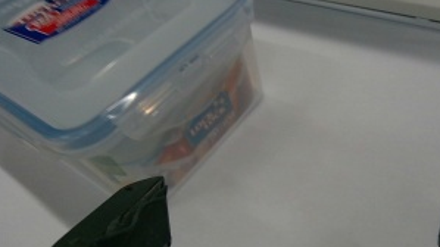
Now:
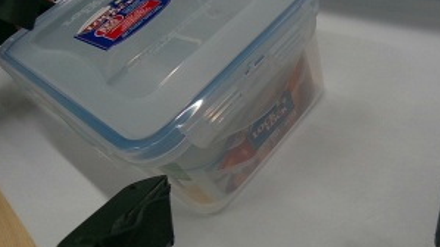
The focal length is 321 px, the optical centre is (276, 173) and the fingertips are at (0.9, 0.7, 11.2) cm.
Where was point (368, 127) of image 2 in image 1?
[308, 129]
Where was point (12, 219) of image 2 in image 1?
out of view
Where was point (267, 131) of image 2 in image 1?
[205, 130]
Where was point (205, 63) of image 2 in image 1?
[143, 62]
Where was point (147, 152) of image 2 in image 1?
[77, 142]
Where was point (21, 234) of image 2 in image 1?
out of view
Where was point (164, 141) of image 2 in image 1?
[94, 132]
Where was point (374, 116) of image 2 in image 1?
[311, 120]
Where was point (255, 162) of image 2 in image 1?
[194, 160]
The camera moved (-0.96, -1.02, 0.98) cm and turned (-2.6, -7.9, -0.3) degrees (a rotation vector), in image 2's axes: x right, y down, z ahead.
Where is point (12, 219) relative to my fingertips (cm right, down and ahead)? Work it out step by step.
Match in image 1: out of view, so can't triangulate
Depth by eye ≈ 22.2 cm
Right of the camera ≈ -18.4 cm
Down from the camera ≈ 3.3 cm
From the fingertips = (right, down, depth) - fingertips = (-18.4, 3.3, 22.2) - (0.9, 0.7, 11.2) = (-19.3, 2.6, 11.0) cm
Would the fingertips close on that exact spot? no
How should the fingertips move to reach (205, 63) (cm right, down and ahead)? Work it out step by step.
Match in image 1: (143, 62)
Lens distortion: small
With the camera's turn undone = (143, 62) rotated by (2.6, 7.9, 0.3) degrees = (191, 50)
Disparity in x = 191 - 205 = -14 px
Pixels from centre = 191 - 276 = -85 px
Depth = (focal length · move right - pixels from centre · move ahead) / disparity = (321 · (-0.96) - (-85) · 0.98) / (-14) = (-308.16 - (-83.3)) / (-14) = -224.86 / (-14) = 16.1 cm
Right of the camera = (x - centre x) · depth / focal length = (205 - 276) · 16.1 / 321 = -3.6 cm
Down from the camera = (y - centre y) · depth / focal length = (63 - 173) · 16.1 / 321 = -5.5 cm
From the fingertips = (right, down, depth) - fingertips = (-3.6, -5.5, 16.1) - (0.9, 0.7, 11.2) = (-4.5, -6.2, 4.9) cm
Would the fingertips close on that exact spot? no
